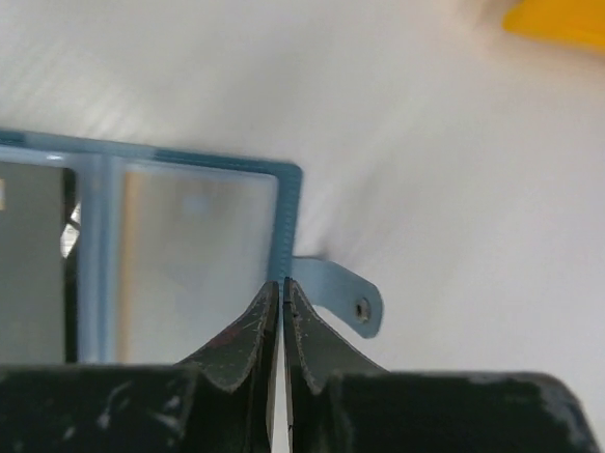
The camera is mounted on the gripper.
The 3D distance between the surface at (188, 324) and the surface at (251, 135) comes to 0.082 m.
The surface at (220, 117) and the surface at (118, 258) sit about 0.066 m from each other.
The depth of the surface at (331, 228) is 0.180 m.
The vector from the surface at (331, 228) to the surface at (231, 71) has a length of 0.076 m.
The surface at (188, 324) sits 0.167 m from the camera.
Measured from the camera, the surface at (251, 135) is 0.160 m away.
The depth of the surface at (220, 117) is 0.155 m.
